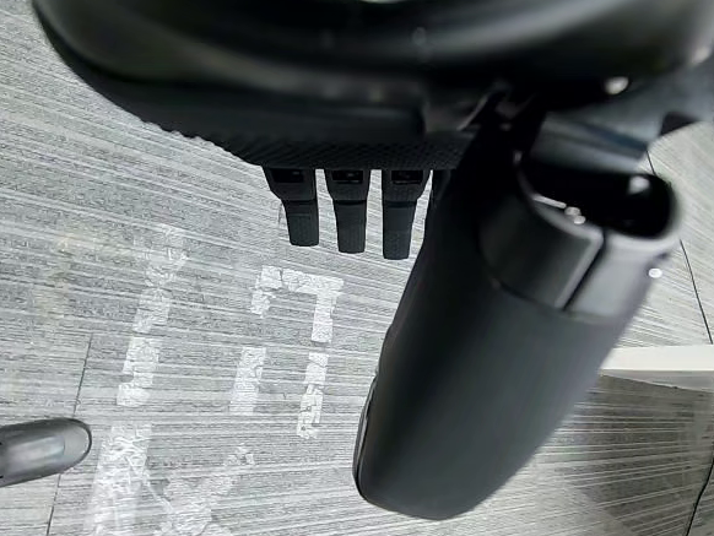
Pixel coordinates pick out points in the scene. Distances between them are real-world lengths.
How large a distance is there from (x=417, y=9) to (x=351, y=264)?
72.4cm

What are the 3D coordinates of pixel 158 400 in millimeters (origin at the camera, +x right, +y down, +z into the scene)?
(-295, 198, 560)

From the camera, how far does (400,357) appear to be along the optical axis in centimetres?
6.4

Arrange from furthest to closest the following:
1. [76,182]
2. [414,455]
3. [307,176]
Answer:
1. [76,182]
2. [307,176]
3. [414,455]

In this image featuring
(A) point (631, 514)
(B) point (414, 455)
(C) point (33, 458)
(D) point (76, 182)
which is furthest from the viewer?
(A) point (631, 514)

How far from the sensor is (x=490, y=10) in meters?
0.04

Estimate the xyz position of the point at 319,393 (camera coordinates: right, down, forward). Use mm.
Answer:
(-69, 234, 686)

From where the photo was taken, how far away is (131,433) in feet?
1.76

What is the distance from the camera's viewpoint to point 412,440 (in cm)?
6.5

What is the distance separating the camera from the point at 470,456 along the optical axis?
0.206 feet

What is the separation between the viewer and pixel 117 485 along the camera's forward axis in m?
0.52

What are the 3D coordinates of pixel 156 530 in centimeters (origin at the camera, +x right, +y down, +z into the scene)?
(-29.1, 38.1, 53.6)

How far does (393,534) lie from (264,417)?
36.0cm

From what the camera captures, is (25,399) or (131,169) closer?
(25,399)

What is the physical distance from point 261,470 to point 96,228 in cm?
45.5

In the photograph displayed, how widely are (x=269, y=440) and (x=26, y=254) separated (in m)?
0.44

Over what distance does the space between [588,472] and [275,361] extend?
1.02 metres

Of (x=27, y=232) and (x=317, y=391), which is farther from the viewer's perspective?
(x=317, y=391)

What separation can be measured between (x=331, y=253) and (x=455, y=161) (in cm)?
68.0

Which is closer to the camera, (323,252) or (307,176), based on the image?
(307,176)

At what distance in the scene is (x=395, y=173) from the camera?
0.12 meters

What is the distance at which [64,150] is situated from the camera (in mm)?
543

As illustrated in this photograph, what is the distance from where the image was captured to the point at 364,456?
7.8 cm
